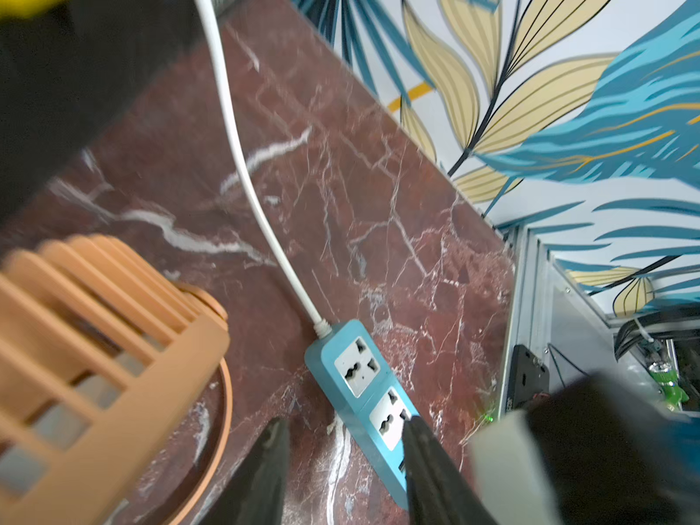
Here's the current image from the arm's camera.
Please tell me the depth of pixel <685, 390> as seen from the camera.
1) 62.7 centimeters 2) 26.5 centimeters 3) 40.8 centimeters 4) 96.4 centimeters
1) 62.7 centimeters
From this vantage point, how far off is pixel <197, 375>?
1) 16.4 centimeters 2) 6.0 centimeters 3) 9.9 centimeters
3) 9.9 centimeters
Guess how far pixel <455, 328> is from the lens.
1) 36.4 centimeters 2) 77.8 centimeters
1) 36.4 centimeters
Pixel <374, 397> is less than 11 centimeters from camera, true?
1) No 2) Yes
1) No
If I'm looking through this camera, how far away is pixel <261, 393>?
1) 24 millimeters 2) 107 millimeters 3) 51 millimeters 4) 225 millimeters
4) 225 millimeters
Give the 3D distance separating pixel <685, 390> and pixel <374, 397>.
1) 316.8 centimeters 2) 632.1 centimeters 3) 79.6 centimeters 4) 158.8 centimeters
3) 79.6 centimeters
